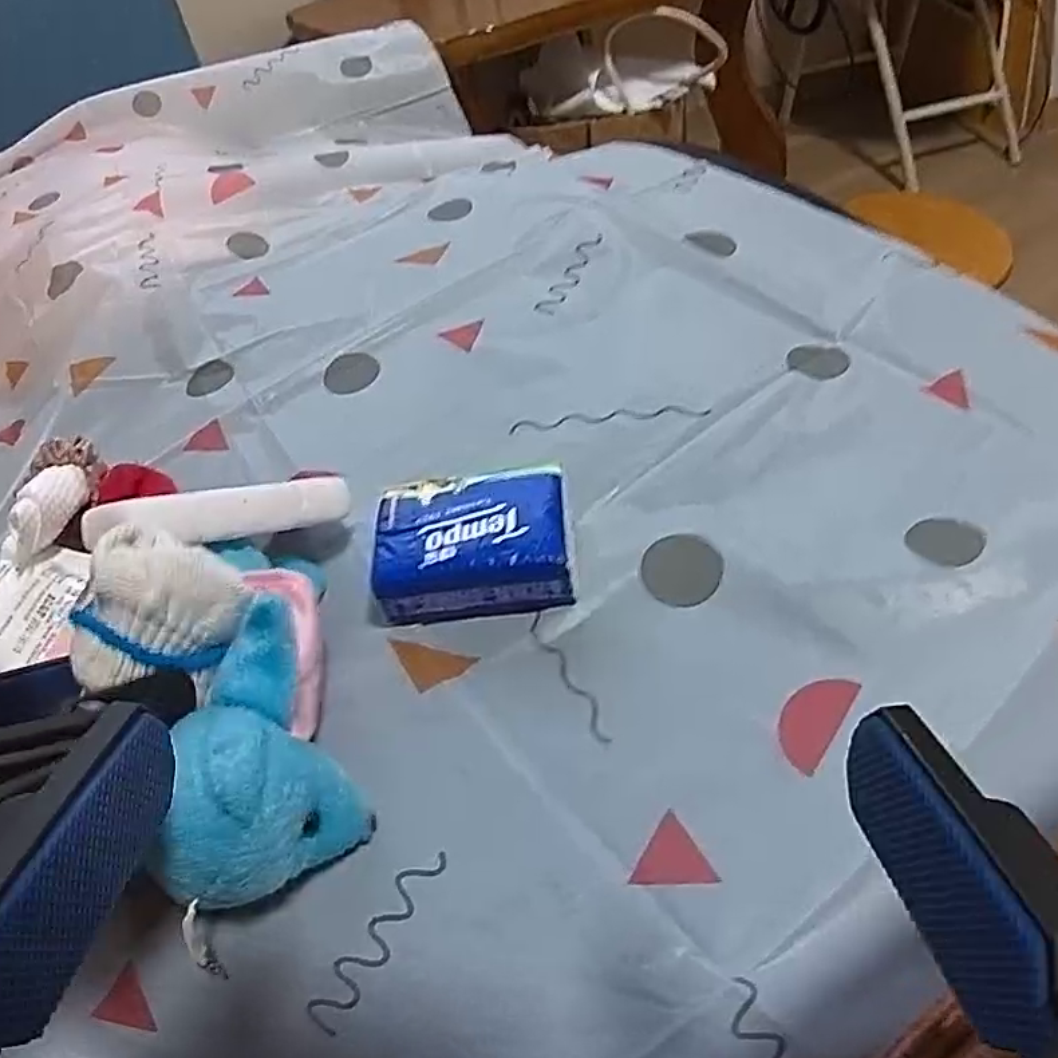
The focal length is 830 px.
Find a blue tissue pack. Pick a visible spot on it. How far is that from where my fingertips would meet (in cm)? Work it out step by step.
Where the fingertips would meet: at (515, 691), depth ≈ 12.9 cm
Blue tissue pack: at (462, 547), depth ≈ 29.5 cm
Ahead = object depth − fingertip depth = 29.5 − 12.9 = 16.6 cm
Right of the fingertips ≈ -1.8 cm
Down from the fingertips ≈ -0.7 cm
Distance = √(ahead² + right² + down²) = √(16.6² + (-1.8)² + (-0.7)²) = 16.7 cm
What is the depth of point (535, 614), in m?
0.300
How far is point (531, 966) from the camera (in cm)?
20.7
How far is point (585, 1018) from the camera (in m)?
0.192
